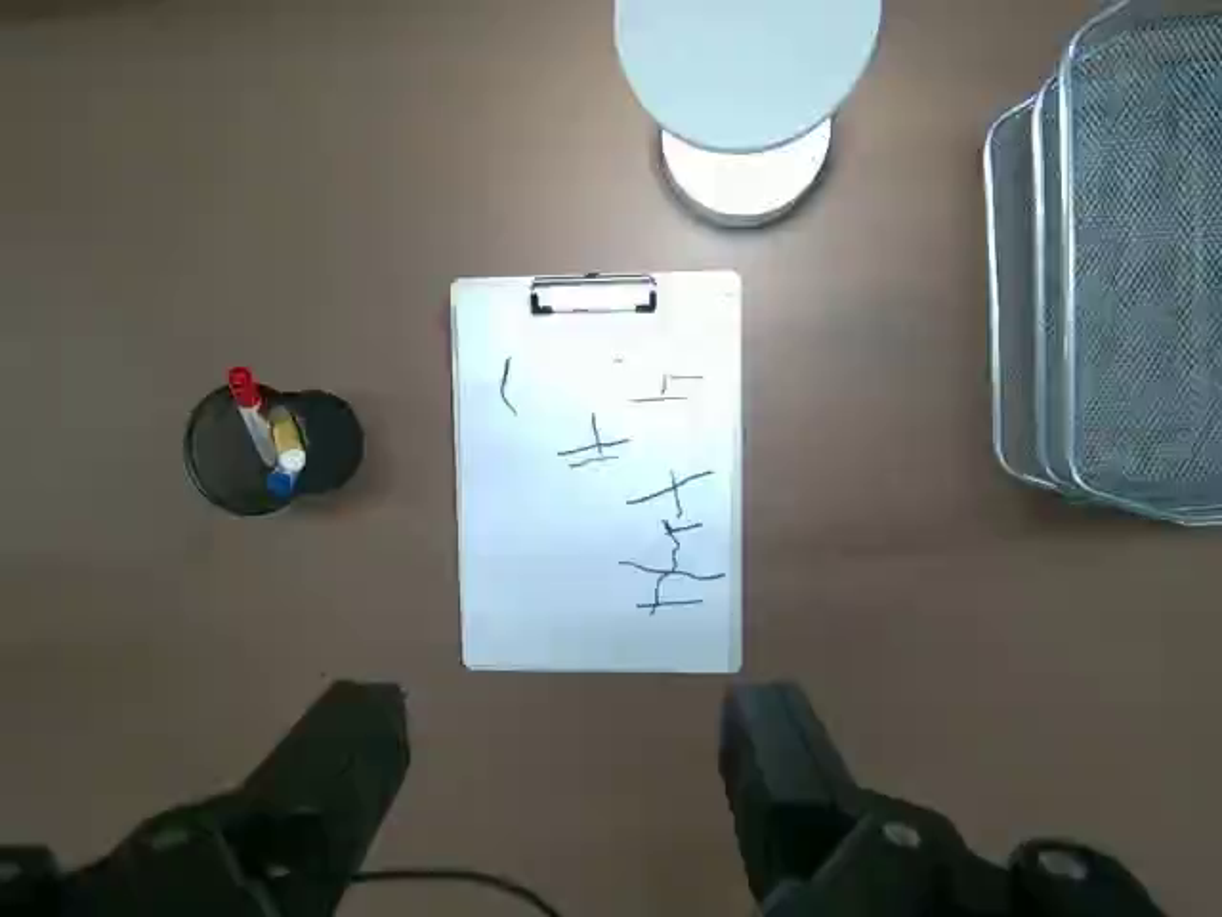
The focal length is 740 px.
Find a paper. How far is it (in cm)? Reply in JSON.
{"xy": [596, 421], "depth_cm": 56.6}
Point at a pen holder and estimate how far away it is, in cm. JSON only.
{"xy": [226, 469], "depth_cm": 52.6}
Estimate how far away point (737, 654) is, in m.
0.574
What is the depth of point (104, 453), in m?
0.601
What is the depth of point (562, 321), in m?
0.561
